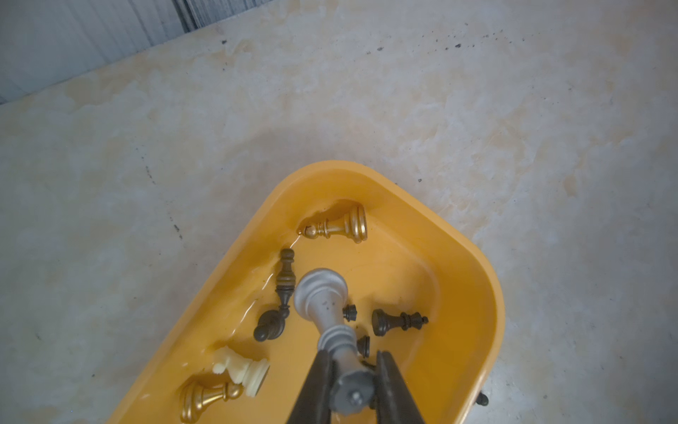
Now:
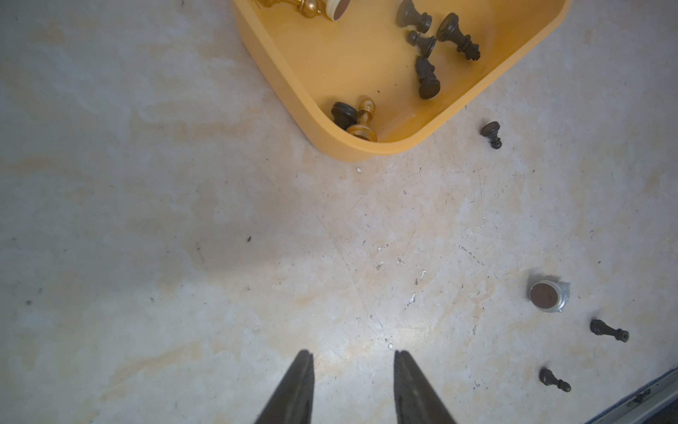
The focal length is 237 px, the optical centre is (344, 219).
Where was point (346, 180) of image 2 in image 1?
out of view
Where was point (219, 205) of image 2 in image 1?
out of view
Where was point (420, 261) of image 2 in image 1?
out of view
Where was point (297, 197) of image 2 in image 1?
out of view
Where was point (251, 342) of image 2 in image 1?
out of view
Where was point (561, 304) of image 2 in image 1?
out of view
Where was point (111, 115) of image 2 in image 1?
out of view
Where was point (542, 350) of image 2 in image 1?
out of view
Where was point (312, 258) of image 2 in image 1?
out of view
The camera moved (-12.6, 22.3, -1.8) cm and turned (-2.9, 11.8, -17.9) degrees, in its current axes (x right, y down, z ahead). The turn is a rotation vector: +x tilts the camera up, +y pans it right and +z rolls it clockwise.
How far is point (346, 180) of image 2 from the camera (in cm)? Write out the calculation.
In image 1: out of view, so can't triangulate
Estimated depth ≈ 19.1 cm
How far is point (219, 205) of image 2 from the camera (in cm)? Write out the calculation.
In image 1: out of view, so can't triangulate
Estimated depth ≈ 16.4 cm
